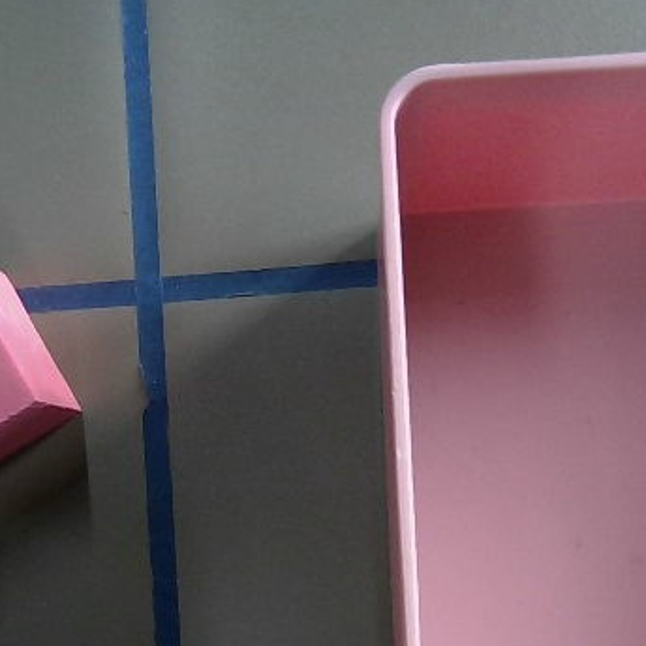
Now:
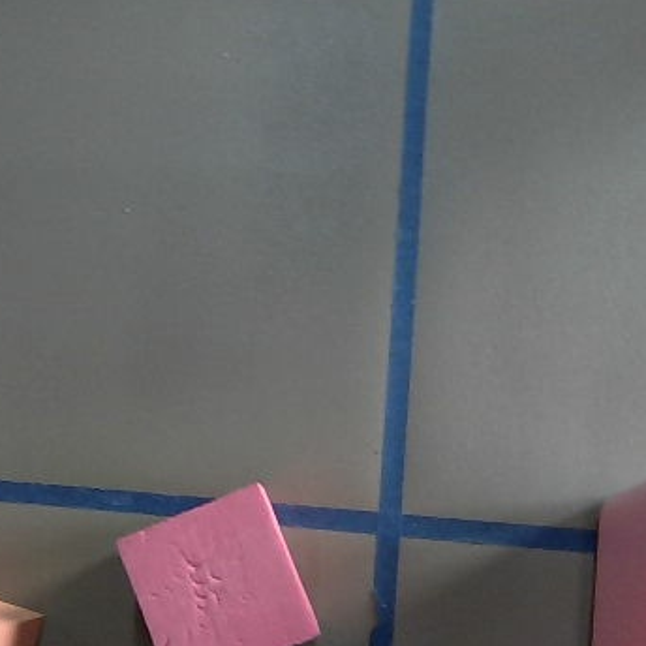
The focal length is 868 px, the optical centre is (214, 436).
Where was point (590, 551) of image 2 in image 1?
[374, 284]
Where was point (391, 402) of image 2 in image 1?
[134, 152]
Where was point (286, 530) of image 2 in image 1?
[34, 314]
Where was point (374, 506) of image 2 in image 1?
[129, 273]
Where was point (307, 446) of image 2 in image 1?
[46, 217]
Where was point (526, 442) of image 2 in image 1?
[290, 172]
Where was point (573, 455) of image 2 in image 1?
[344, 178]
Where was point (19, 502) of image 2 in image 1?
out of view
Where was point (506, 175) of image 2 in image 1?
out of view
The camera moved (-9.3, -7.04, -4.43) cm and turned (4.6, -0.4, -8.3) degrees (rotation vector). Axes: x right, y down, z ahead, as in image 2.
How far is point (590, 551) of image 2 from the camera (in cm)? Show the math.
Same point in image 1: (374, 284)
Lens distortion: small
With the camera's turn undone = (374, 284) rotated by (-4.6, 0.4, 8.3) degrees = (394, 379)
Disparity in x = 394 - 590 = -196 px
Pixels from centre = 394 - 214 = 180 px
Depth = (focal length * move right - pixels from centre * move ahead) / disparity = (868 * (-9.3) - 180 * (-4.43)) / (-196) = (-8072.4 - (-797.4)) / (-196) = -7275 / (-196) = 37.1 cm
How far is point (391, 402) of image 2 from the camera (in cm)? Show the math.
Same point in image 1: (134, 152)
Lens distortion: small
With the camera's turn undone = (134, 152) rotated by (-4.6, 0.4, 8.3) degrees = (178, 219)
Disparity in x = 178 - 391 = -213 px
Pixels from centre = 178 - 214 = -36 px
Depth = (focal length * move right - pixels from centre * move ahead) / disparity = (868 * (-9.3) - (-36) * (-4.43)) / (-213) = (-8072.4 - 159.48) / (-213) = -8231.88 / (-213) = 38.6 cm
